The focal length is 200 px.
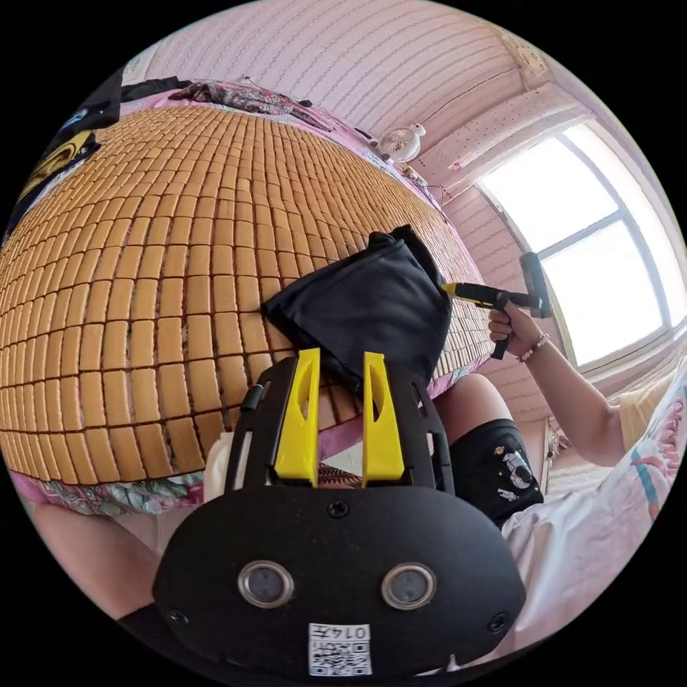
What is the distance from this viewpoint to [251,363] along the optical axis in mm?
173

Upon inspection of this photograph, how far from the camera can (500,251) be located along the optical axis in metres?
1.346

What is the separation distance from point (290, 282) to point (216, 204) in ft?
0.518

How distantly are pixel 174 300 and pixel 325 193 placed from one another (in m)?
0.374

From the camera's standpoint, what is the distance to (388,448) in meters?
0.068

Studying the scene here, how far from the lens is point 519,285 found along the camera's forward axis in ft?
4.211

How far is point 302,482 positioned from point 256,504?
1.9cm

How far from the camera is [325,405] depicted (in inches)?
8.05

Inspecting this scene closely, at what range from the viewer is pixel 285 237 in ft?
0.797

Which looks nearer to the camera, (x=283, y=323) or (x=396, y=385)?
(x=396, y=385)

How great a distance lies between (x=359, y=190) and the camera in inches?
17.85

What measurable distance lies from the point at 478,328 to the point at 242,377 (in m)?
0.738

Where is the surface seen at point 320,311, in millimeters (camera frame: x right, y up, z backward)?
(-28, 44, -224)

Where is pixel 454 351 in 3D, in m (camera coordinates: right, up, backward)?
(0.254, 0.000, -0.433)

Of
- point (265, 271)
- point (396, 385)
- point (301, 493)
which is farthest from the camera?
point (265, 271)

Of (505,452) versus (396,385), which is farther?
(505,452)

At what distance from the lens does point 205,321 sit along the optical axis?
0.516ft

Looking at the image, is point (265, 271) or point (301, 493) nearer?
point (301, 493)

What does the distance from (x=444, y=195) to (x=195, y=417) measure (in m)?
2.302

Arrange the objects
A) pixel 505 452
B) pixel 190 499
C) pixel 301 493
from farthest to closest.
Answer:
pixel 505 452
pixel 190 499
pixel 301 493

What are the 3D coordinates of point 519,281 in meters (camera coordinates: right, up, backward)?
(1.474, 0.588, -1.281)

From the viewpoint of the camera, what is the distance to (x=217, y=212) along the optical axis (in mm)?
189

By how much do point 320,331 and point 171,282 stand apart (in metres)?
0.164
